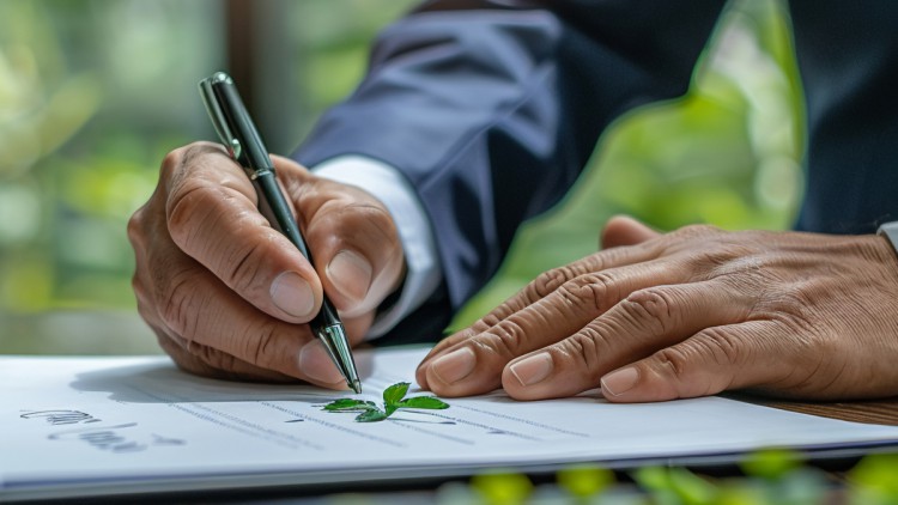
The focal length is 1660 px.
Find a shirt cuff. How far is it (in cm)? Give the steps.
Position in the image: (405, 224)
Edge pixels: (366, 157), (422, 303)
Span in pixels = sqrt((422 - 366)**2 + (303 - 157)**2) = 156 px
True span ~ 7.0 cm
Distance from the camera = focal length * true span / span in pixels = 1660 * 7.0 / 156 = 74.5 cm
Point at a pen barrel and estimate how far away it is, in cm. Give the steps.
Position in the image: (290, 231)
Edge pixels: (260, 171), (331, 324)
Span in pixels = sqrt((331 - 260)**2 + (324 - 171)**2) = 169 px
True span ~ 6.5 cm
Distance from the camera = focal length * true span / span in pixels = 1660 * 6.5 / 169 = 63.8 cm
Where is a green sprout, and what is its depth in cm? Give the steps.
Position in the image: (388, 403)
Edge pixels: (322, 409), (446, 402)
Span in pixels = sqrt((446 - 322)**2 + (409 - 402)**2) = 124 px
True span ~ 4.1 cm
Distance from the camera = focal length * true span / span in pixels = 1660 * 4.1 / 124 = 54.9 cm
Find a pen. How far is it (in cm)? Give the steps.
Position in the image: (272, 201)
Edge pixels: (212, 77), (360, 390)
Span in pixels = sqrt((360 - 212)**2 + (390 - 77)**2) = 346 px
True span ~ 13.7 cm
Distance from the camera = focal length * true span / span in pixels = 1660 * 13.7 / 346 = 65.7 cm
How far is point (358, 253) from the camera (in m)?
0.635
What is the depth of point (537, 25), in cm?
86.2
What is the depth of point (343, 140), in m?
0.775
